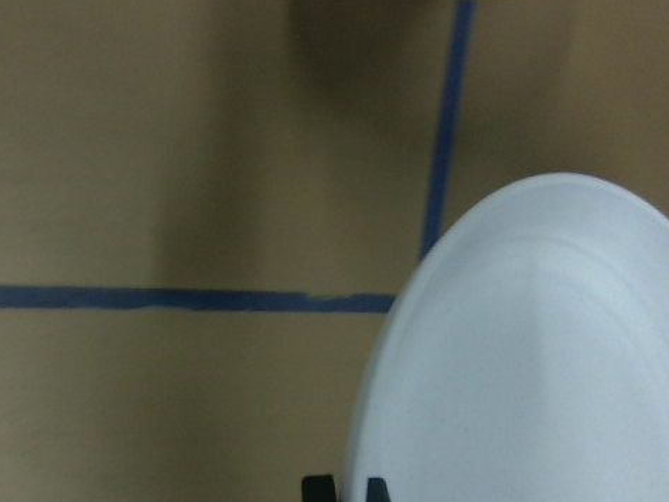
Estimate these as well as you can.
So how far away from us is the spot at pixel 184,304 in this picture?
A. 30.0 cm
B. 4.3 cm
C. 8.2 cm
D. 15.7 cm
A
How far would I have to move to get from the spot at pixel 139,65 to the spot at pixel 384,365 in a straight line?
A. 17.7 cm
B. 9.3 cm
A
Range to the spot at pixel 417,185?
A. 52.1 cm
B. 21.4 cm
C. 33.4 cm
C
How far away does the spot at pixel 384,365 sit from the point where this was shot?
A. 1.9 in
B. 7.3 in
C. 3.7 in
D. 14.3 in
B
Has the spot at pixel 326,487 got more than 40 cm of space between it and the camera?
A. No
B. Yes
A
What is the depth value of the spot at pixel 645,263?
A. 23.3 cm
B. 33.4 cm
A
